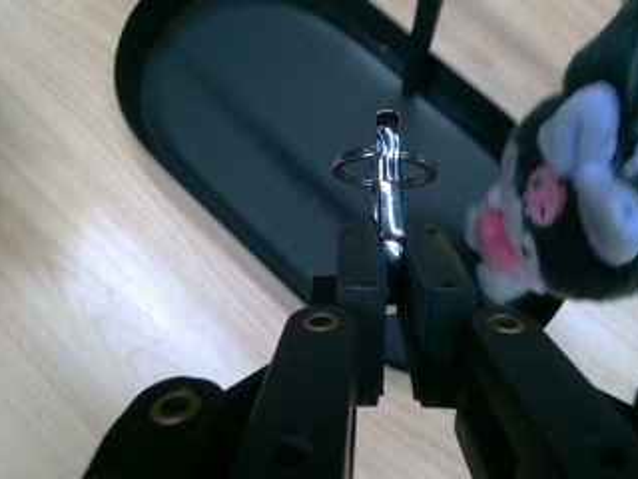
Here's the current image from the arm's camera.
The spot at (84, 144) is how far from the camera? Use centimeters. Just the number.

28.3

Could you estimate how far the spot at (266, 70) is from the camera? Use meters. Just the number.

0.279

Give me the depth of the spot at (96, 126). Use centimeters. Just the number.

28.5

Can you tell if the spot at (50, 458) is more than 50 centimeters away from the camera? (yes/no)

no

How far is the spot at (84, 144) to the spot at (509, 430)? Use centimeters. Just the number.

29.8

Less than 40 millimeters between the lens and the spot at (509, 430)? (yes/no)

no

